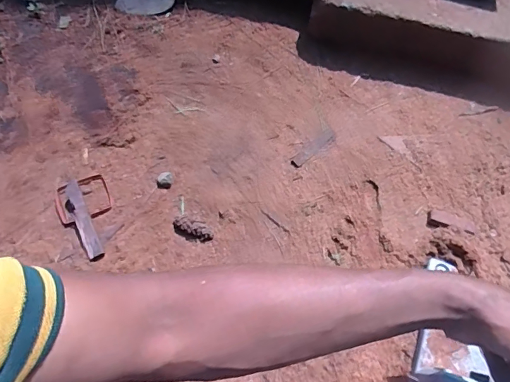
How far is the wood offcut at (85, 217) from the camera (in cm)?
59.4
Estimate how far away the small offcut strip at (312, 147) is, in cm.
67.9
